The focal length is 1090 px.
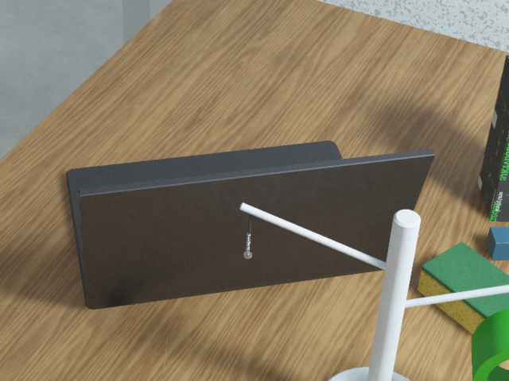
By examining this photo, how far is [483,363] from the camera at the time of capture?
92.9 cm

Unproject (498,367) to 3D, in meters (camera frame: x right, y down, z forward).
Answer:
(0.223, 0.162, 0.996)

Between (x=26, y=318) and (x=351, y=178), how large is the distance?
1.241ft

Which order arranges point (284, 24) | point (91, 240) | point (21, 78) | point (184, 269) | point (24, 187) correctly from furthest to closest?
point (21, 78), point (284, 24), point (24, 187), point (184, 269), point (91, 240)

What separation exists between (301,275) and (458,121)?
38.4cm

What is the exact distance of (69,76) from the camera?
2.664 m

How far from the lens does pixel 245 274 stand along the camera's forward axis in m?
1.168

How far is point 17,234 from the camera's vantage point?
4.099 ft

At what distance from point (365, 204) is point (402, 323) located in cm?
15.2

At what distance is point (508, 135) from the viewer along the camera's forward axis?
4.007ft

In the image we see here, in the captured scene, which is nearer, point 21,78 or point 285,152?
point 285,152

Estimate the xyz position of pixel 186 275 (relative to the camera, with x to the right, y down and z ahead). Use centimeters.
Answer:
(-7.1, 9.0, 114.4)

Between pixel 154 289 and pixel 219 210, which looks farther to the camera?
pixel 154 289

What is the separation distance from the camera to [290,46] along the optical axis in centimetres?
157.7

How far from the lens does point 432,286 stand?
3.868ft

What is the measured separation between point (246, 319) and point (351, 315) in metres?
0.114

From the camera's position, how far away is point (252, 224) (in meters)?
1.086
